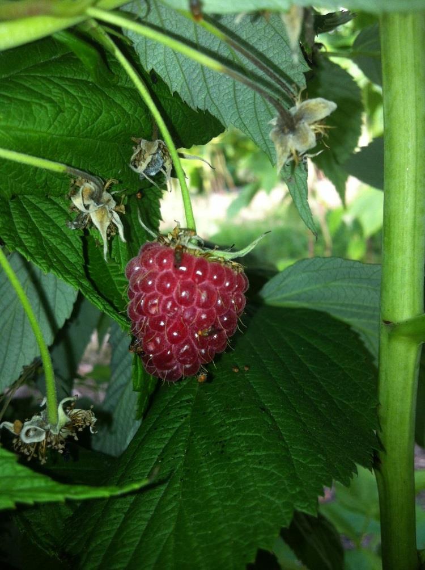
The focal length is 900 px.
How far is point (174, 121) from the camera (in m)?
0.152
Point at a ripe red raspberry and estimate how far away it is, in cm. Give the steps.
Pixel: (181, 309)
Edges: (180, 247), (180, 377)
Size in pixels = 377 - 247 = 130 px
Actual size ≈ 2.0 cm
Distance = focal length * actual size / size in pixels = 900 * 2.0 / 130 = 13.8 cm
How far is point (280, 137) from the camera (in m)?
0.127
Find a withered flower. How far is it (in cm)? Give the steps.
Pixel: (154, 159)
Edges: (131, 156), (211, 167)
Size in pixels = sqrt((211 - 131)^2 + (167 - 156)^2) = 81 px
Actual size ≈ 1.3 cm
Distance = focal length * actual size / size in pixels = 900 * 1.3 / 81 = 14.4 cm
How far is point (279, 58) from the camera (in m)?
0.140
